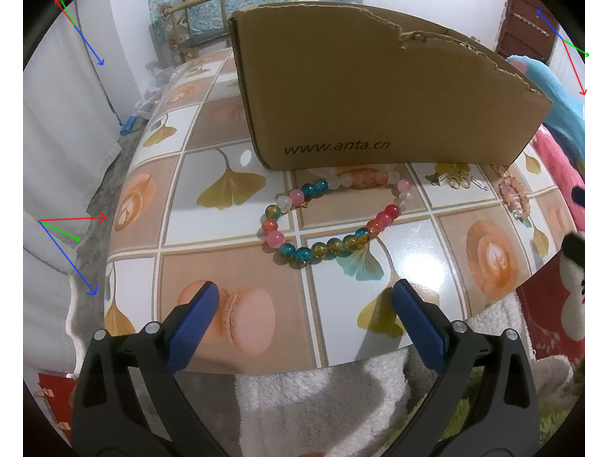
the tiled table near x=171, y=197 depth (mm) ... 144
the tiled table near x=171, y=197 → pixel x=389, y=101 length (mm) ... 168
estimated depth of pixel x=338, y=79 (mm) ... 92
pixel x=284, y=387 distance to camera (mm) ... 87
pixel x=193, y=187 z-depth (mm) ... 148
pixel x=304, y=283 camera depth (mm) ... 115
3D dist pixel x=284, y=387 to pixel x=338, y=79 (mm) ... 161
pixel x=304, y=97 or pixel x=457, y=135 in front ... pixel x=304, y=97
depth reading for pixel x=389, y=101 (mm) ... 108
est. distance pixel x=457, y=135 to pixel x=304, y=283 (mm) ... 169
